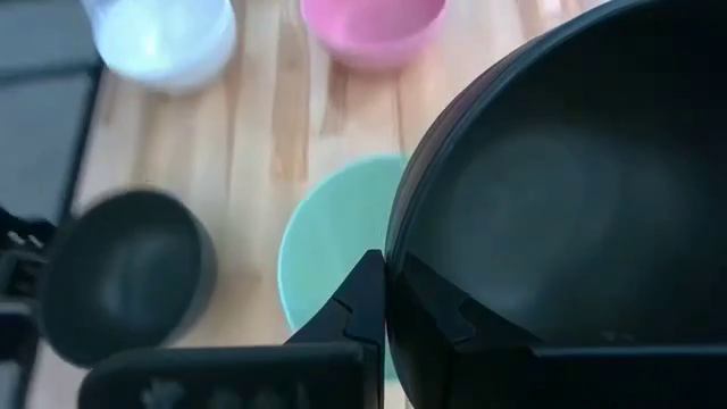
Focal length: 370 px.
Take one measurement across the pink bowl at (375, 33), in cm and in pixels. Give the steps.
Real span ≈ 11.6 cm
Opposite edges: (314, 35), (433, 35)
Span in the image = 433 - 314 = 119 px
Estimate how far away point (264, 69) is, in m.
0.437
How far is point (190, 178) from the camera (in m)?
0.404
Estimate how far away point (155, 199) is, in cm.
32.6
